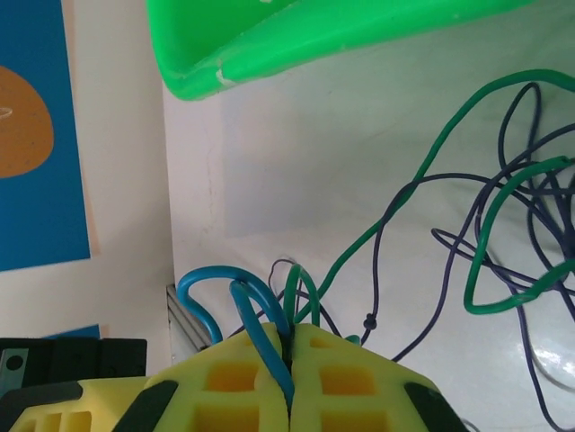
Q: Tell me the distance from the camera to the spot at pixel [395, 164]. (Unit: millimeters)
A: 186mm
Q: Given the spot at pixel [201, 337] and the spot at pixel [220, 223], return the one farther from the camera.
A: The spot at pixel [201, 337]
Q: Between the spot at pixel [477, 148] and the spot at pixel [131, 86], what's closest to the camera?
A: The spot at pixel [477, 148]
